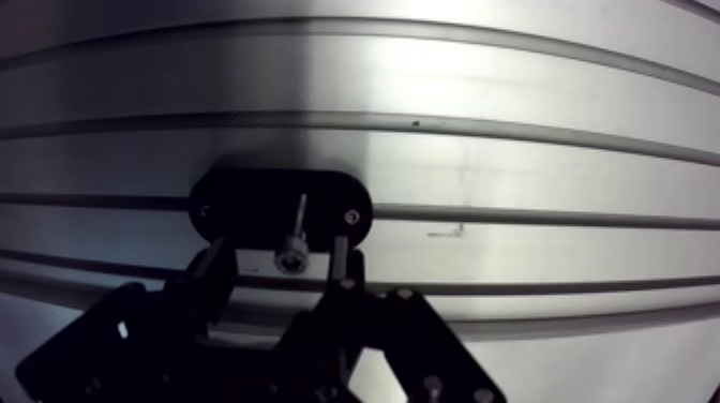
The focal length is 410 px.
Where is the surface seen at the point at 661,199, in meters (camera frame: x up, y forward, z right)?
(0.009, 0.220, 0.205)

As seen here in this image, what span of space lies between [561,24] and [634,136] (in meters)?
0.08

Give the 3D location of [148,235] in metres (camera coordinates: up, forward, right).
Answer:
(-0.014, 0.238, -0.132)

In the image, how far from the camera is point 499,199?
8.81 inches

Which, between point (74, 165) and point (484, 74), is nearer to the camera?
point (484, 74)

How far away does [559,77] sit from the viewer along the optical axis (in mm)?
197

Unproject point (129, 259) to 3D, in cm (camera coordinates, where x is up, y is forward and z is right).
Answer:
(-3.2, 24.5, -15.2)

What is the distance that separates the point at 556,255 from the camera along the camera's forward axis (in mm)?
236

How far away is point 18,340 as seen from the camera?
0.27m

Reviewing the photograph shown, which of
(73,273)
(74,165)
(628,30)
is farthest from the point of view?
(73,273)

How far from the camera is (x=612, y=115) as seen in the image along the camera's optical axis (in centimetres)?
20.2

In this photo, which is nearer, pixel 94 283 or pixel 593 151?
pixel 593 151

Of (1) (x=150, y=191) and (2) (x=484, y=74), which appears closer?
(2) (x=484, y=74)

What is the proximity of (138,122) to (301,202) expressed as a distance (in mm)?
111

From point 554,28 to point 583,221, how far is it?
119mm

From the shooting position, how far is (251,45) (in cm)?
19.6

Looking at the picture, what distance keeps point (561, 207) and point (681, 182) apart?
0.10 metres

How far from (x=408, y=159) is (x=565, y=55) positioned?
10.9 centimetres

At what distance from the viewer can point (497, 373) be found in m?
0.26

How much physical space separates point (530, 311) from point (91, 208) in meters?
0.30

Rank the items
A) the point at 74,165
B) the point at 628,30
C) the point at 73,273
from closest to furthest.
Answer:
the point at 628,30 → the point at 74,165 → the point at 73,273

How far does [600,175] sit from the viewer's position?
216 millimetres

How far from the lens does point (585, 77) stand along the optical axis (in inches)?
7.70
